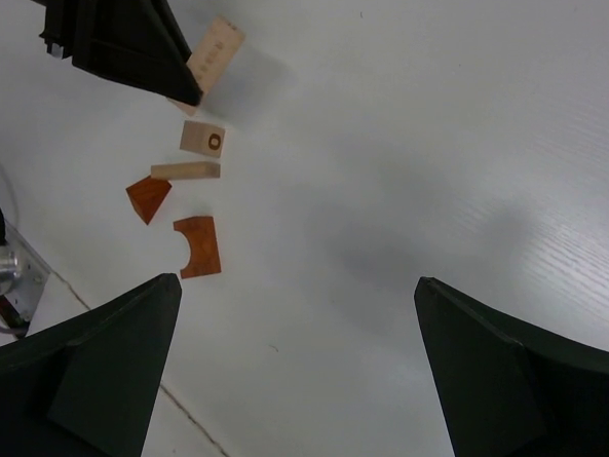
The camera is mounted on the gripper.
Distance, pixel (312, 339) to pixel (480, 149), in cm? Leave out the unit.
21.7

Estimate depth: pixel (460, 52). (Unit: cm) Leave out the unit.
31.5

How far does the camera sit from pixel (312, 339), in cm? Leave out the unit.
37.5

